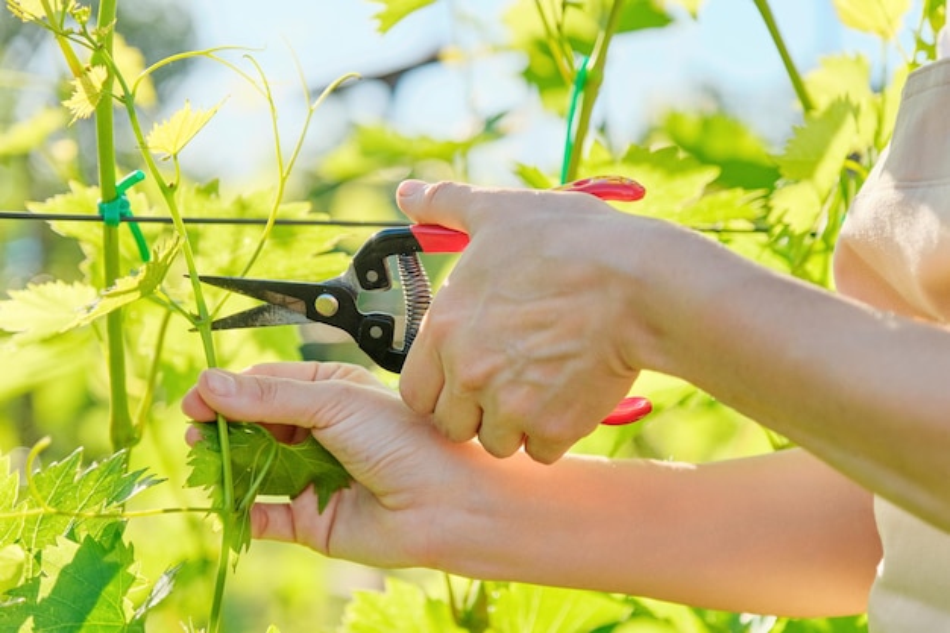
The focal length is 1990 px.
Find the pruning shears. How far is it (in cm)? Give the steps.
Location: (381, 280)
Opposite edges: (211, 325), (645, 192)
Apparent size = √((645 - 211)² + (325 - 192)²) = 454 px
Physical size ≈ 18.7 cm
Distance from the camera = focal length · physical size / apparent size = 1990 · 18.7 / 454 = 82.0 cm
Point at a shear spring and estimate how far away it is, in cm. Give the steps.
Location: (413, 295)
Opposite edges: (407, 351), (413, 254)
Apparent size = √((413 - 407)² + (351 - 254)²) = 97 px
Physical size ≈ 4.0 cm
Distance from the camera = focal length · physical size / apparent size = 1990 · 4.0 / 97 = 82.1 cm
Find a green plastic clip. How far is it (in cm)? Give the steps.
Location: (125, 211)
Opposite edges: (119, 181), (141, 260)
Apparent size = √((141 - 119)² + (260 - 181)²) = 82 px
Physical size ≈ 3.3 cm
Distance from the camera = focal length · physical size / apparent size = 1990 · 3.3 / 82 = 80.1 cm
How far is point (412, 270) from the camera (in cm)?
81.6
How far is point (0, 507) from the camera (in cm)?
75.4
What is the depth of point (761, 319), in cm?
66.4
